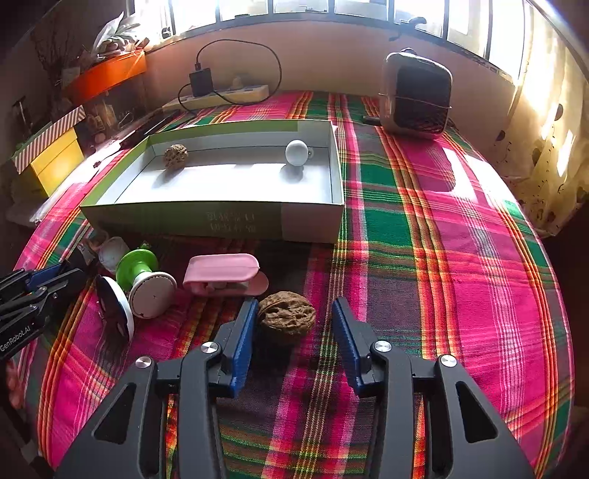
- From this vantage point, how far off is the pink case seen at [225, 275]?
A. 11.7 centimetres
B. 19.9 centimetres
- A.
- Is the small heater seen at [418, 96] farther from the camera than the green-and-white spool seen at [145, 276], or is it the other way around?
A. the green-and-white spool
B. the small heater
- B.
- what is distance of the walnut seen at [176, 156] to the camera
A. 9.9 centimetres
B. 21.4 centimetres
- B.
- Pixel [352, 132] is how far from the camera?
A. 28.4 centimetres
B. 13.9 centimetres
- A.
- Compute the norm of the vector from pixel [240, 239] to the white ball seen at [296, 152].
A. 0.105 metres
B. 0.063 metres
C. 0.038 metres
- A.
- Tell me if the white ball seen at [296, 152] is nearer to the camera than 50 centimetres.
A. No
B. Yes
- B.
